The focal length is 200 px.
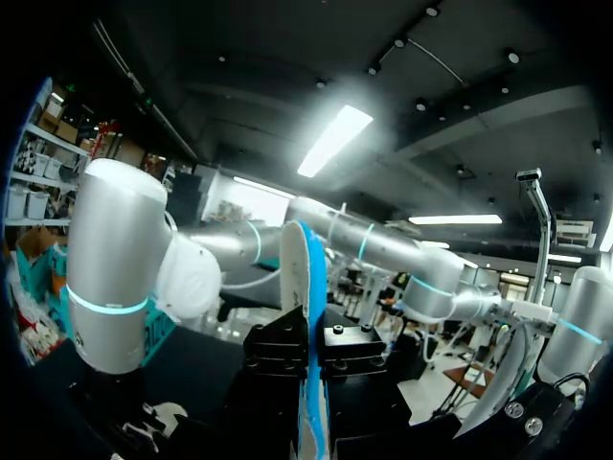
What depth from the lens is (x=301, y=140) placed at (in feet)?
10.261

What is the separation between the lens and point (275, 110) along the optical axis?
2.507 m

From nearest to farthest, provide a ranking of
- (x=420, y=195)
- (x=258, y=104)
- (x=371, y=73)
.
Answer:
(x=371, y=73) < (x=258, y=104) < (x=420, y=195)

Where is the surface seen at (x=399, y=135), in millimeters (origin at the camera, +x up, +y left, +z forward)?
(1275, -1129, 2198)

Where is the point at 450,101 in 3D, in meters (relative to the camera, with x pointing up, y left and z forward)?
(1.353, -1.402, 1.339)

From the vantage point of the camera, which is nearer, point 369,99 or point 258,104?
point 369,99

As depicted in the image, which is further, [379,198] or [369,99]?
[379,198]

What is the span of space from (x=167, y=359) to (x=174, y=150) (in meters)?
4.683

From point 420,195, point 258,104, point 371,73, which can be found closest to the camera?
point 371,73

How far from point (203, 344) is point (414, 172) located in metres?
3.235

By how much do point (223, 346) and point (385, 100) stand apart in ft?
8.262

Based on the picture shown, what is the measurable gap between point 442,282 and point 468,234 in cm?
511.8

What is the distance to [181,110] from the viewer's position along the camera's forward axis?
2513 millimetres

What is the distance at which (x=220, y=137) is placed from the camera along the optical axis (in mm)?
3742

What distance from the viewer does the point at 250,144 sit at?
371.2cm

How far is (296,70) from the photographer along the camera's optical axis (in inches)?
67.00

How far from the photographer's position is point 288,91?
207.5cm

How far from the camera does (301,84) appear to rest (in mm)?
1916

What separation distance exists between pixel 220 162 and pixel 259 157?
0.986 metres

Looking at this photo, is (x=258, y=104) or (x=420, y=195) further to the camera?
(x=420, y=195)

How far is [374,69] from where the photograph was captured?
1340mm

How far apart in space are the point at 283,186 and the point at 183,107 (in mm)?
2812

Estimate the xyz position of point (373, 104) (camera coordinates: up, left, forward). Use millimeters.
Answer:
(1507, -710, 1919)
